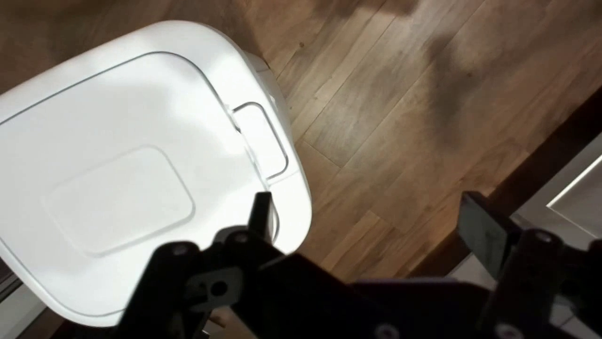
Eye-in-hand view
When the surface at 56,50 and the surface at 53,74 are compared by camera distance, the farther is the surface at 56,50.
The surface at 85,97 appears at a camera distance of 35.9 centimetres.
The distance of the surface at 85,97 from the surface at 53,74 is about 3.8 centimetres.
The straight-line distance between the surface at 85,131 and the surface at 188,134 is 10.9 centimetres.
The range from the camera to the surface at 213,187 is 39.1 centimetres.
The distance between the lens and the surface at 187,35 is 35.0 centimetres.
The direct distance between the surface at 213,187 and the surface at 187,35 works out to 16.2 centimetres.
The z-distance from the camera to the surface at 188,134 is 37.1 centimetres.
